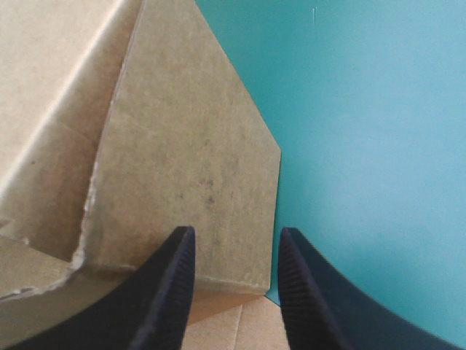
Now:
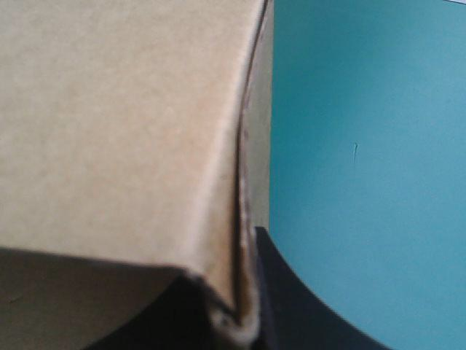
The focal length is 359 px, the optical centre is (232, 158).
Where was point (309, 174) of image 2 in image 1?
[271, 63]
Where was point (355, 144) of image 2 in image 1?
[308, 20]
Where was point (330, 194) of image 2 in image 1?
[292, 76]
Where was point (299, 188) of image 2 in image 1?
[265, 79]
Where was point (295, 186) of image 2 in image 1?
[261, 78]
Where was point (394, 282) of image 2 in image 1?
[353, 136]
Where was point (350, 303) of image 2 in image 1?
[320, 162]
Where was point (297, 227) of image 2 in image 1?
[268, 113]
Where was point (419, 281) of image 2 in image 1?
[375, 129]
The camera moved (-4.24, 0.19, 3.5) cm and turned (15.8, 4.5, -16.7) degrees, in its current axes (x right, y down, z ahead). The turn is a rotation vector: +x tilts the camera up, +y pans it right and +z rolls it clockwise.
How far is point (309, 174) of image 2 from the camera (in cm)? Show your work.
In image 1: (271, 63)
Lens distortion: small
With the camera's turn undone = (271, 63) rotated by (-15.8, -4.5, 16.7) degrees = (253, 174)
Shift in x = 253 - 309 = -56 px
Pixels from centre = 253 - 232 = 21 px
Depth = (focal length * move right - pixels from centre * move ahead) / shift = (359 * (-4.24) - 21 * 3.5) / (-56) = (-1522.16 - 73.5) / (-56) = -1595.66 / (-56) = 28.5 cm
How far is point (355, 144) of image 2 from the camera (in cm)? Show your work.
In image 1: (308, 20)
Lens distortion: small
With the camera's turn undone = (308, 20) rotated by (-15.8, -4.5, 16.7) degrees = (296, 146)
Shift in x = 296 - 355 = -59 px
Pixels from centre = 296 - 232 = 64 px
Depth = (focal length * move right - pixels from centre * move ahead) / shift = (359 * (-4.24) - 64 * 3.5) / (-59) = (-1522.16 - 224) / (-59) = -1746.16 / (-59) = 29.6 cm
